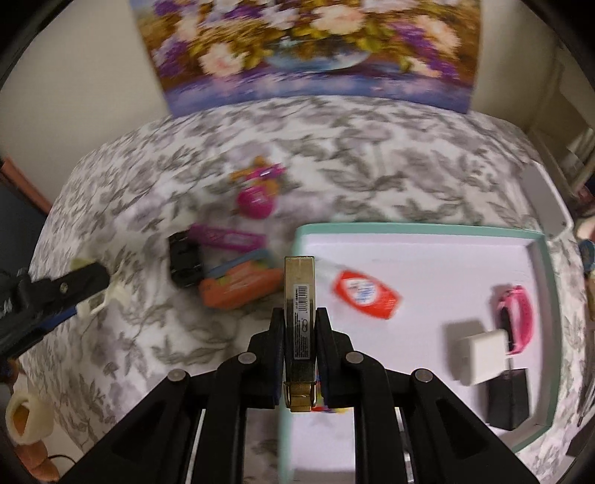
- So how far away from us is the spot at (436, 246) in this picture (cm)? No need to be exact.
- The spot at (436, 246) sits about 19 cm away.
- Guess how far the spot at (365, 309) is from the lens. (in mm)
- 163 mm or so.
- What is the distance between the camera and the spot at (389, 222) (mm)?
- 205 mm or so.
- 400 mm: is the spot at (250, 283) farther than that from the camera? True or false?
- False.
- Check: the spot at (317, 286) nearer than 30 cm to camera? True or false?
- True.
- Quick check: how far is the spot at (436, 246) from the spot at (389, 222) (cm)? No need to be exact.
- It comes to 5 cm.
